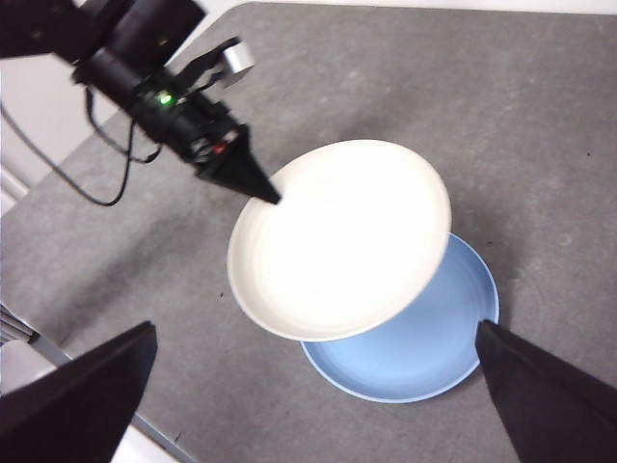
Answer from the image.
Input: How should I move, left or right, to get my gripper in line with the blue plate at [433, 358]?
Output: Right.
Input: Does the hand's line of travel pass the white plate at [337, 237] at a distance of 32 mm or less?
Output: No.
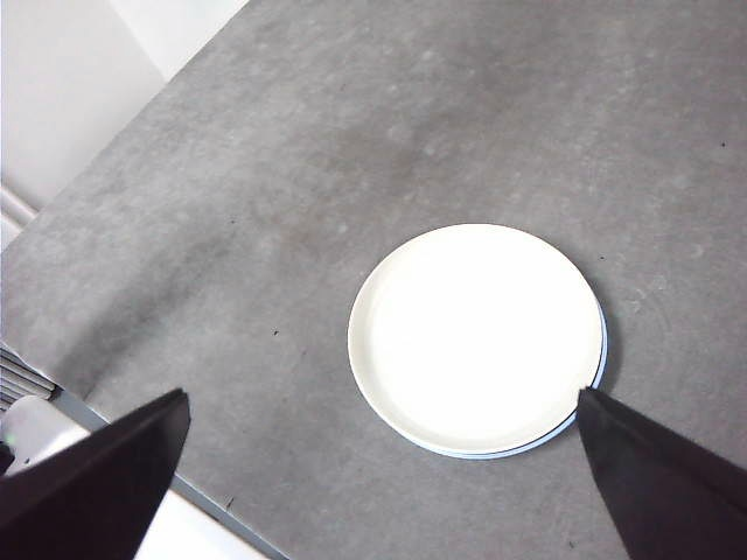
Input: How should I move, left or right, to get my gripper in line with the white plate at [477, 336]?
Output: Right.
